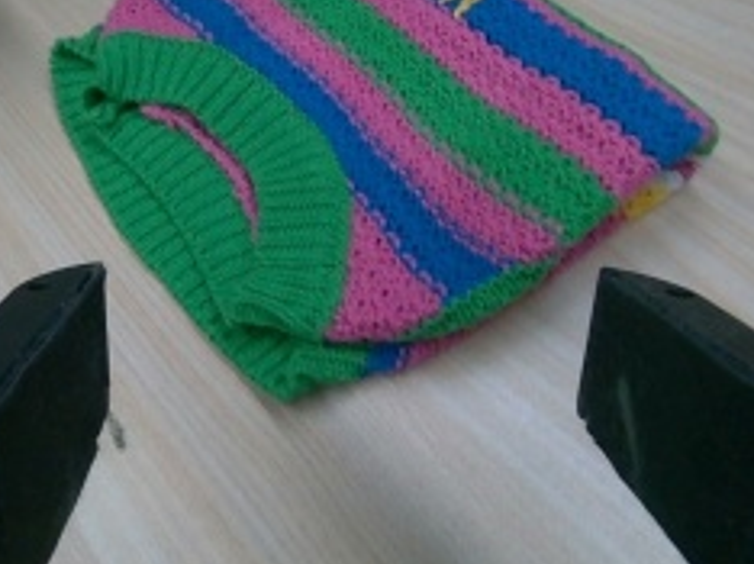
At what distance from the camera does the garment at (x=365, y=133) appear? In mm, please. 187mm.
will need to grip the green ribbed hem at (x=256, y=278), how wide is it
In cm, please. 5.9cm.
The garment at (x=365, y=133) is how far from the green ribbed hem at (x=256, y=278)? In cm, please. 5.0cm.
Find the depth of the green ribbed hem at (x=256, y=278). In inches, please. 6.8in.
